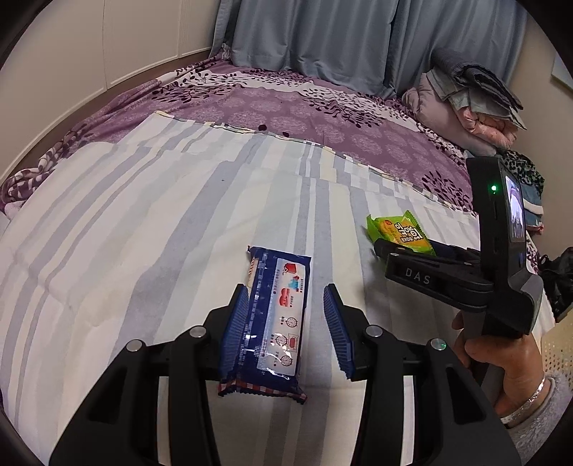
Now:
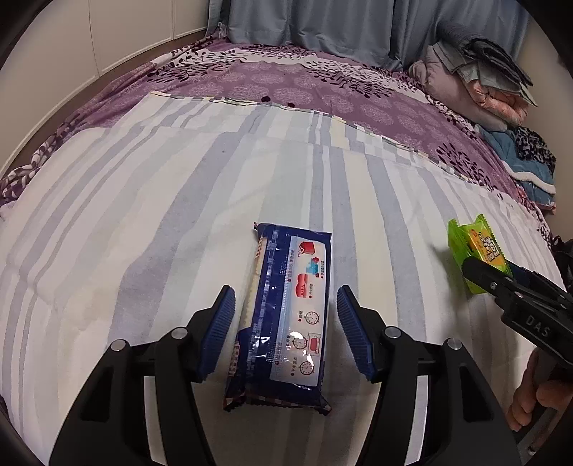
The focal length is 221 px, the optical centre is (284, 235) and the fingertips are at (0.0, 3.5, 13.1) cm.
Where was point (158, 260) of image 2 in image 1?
[168, 270]
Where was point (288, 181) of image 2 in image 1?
[278, 210]
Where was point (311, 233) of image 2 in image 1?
[294, 257]
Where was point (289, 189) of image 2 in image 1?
[278, 217]
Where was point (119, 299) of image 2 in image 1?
[132, 301]
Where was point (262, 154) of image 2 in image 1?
[257, 184]
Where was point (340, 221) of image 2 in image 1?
[321, 247]
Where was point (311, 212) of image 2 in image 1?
[296, 238]
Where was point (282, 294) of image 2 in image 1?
[268, 303]
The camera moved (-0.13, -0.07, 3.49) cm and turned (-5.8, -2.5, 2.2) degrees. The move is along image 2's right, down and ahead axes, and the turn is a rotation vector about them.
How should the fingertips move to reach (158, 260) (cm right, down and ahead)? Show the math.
Same point in image 1: (168, 270)
Lens distortion: noticeable, but triangulation still works here
With the camera's turn undone = (168, 270) rotated by (5.8, 2.5, -2.2) degrees = (182, 251)
Shift in x = 182 - 158 = 24 px
Pixels from centre = 182 - 284 = -102 px
Depth = (focal length * move right - pixels from centre * move ahead) / shift = (221 * (-0.13) - (-102) * 3.49) / 24 = (-28.73 - (-355.98)) / 24 = 327.25 / 24 = 13.6 cm
Right of the camera ~ -8.8 cm
Down from the camera ~ 1.7 cm
Offset = (right, down, depth) - fingertips = (-8.8, 1.7, 13.6) - (0.0, 3.5, 13.1) = (-8.8, -1.8, 0.5) cm
Would closing now pinch that exact spot? no
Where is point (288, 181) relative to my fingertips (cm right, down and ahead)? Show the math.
Same point in image 1: (278, 210)
Lens distortion: small
With the camera's turn undone = (278, 210) rotated by (5.8, 2.5, -2.2) degrees = (286, 187)
Shift in y = 187 - 181 = 6 px, too small to triangulate
Depth by eye ~ 20.8 cm
Right of the camera = (x - centre x) * depth / focal length = (288 - 284) * 20.8 / 221 = 0.4 cm
Down from the camera = (y - centre y) * depth / focal length = (181 - 235) * 20.8 / 221 = -5.1 cm
Offset = (right, down, depth) - fingertips = (0.4, -5.1, 20.8) - (0.0, 3.5, 13.1) = (0.4, -8.6, 7.7) cm
Would closing now pinch that exact spot? no
